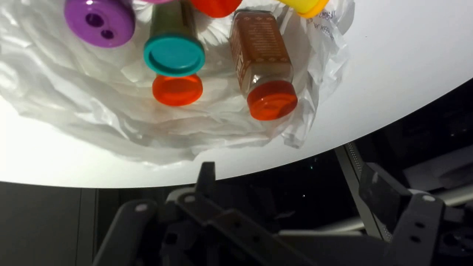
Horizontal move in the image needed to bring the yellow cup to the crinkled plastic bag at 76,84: left.
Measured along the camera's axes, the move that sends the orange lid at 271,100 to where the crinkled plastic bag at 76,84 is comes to 14.7 centimetres left, 0.6 centimetres up and 4.2 centimetres back.
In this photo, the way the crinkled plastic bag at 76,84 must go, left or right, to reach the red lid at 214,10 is right.
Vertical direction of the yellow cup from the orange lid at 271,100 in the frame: up
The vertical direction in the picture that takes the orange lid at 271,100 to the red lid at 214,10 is up.
